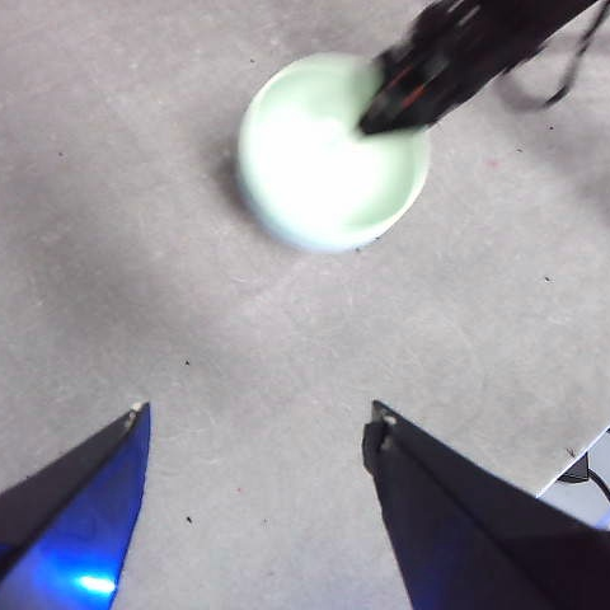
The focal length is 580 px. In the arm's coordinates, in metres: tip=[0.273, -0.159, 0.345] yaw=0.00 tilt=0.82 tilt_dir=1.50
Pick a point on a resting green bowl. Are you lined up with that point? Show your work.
Resting green bowl: at (324, 184)
Where the gripper would land if lowered straight down: (229, 539)
Error right in the image ~ 0.075 m
Error up in the image ~ 0.271 m
Image right, in the arm's axes = (cos(yaw), sin(yaw)) = (cos(0.00), sin(0.00)) = (1.000, 0.000)
Image up, in the arm's axes = (-sin(yaw), cos(yaw)) = (0.000, 1.000)
Move = error right * image right + error up * image up = 0.075 * (1.000, 0.000) + 0.271 * (0.000, 1.000) = (0.075, 0.271) m
Target = tip + move = (0.273, -0.159) + (0.075, 0.271) = (0.348, 0.112) m
Length of the move = sqrt(0.075**2 + 0.271**2) = 0.281 m
Lined up (within 0.02 m)? 0.281 >= 0.02, so no
